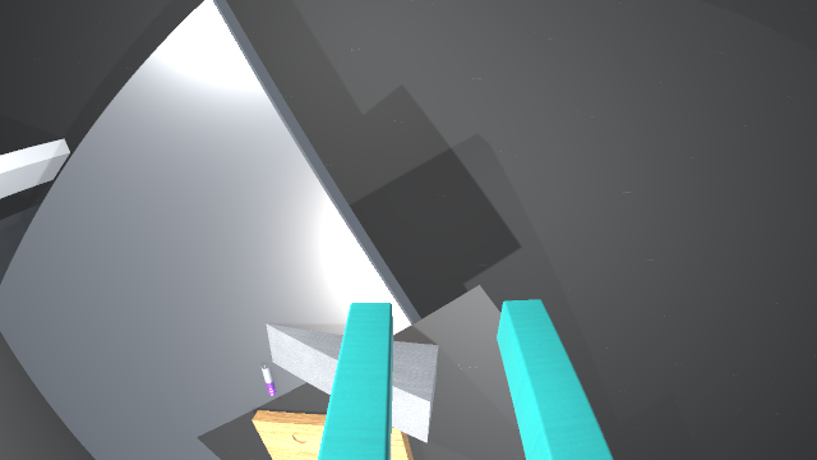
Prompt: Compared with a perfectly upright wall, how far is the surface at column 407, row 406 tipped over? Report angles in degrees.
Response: 66

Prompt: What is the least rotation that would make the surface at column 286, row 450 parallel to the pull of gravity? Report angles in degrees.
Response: 90

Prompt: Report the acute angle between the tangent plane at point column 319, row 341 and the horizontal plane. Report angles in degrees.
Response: 90

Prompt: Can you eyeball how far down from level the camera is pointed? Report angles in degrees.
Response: 69

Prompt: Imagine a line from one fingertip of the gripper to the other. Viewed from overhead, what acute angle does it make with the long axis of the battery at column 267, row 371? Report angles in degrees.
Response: 88

